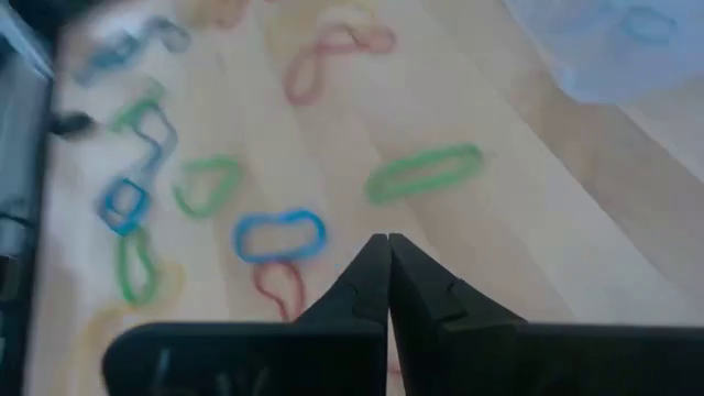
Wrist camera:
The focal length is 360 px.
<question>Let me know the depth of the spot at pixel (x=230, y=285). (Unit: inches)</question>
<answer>around 9.9 inches</answer>
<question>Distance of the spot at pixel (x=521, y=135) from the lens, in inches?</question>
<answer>around 9.0 inches</answer>
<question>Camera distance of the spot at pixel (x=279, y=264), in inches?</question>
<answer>around 9.7 inches</answer>
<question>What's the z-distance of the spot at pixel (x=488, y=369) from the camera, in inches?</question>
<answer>around 1.7 inches</answer>
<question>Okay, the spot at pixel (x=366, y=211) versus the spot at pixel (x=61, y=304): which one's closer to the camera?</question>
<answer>the spot at pixel (x=366, y=211)</answer>
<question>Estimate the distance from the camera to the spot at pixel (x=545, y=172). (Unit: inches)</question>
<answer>around 8.4 inches</answer>
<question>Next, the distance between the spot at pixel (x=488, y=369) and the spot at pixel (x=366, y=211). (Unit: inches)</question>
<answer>around 7.8 inches</answer>
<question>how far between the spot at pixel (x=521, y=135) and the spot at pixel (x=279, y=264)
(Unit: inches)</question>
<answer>around 7.1 inches</answer>
